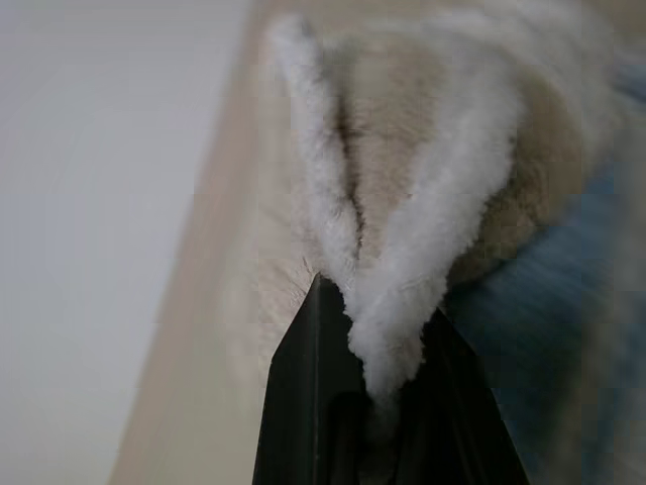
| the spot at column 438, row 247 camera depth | 2.5 inches |
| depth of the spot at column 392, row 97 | 3.1 inches |
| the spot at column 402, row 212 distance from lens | 2.6 inches |
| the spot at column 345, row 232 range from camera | 2.8 inches |
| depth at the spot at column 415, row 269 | 2.5 inches |
